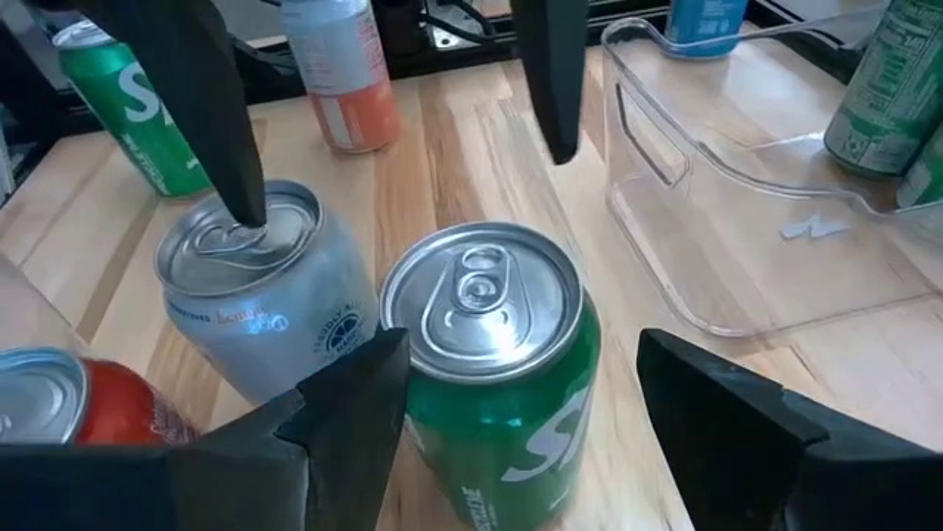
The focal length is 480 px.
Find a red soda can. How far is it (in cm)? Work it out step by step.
Pixel: (332, 34)
Edge pixels: (303, 82), (383, 60)
Apparent size = sqrt((383 - 303)**2 + (82 - 60)**2) = 83 px
True size ~ 6.2 cm
Distance from the camera = focal length * true size / apparent size = 480 * 6.2 / 83 = 35.9 cm
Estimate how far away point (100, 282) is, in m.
0.330
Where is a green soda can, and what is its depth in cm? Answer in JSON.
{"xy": [486, 297], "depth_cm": 12.1}
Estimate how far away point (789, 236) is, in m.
0.294
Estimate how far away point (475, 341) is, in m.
0.115
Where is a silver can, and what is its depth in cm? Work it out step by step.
Pixel: (270, 295)
Edge pixels: (183, 333), (348, 231)
Apparent size = sqrt((348 - 183)**2 + (333 - 231)**2) = 194 px
True size ~ 5.7 cm
Distance from the camera = focal length * true size / apparent size = 480 * 5.7 / 194 = 14.1 cm
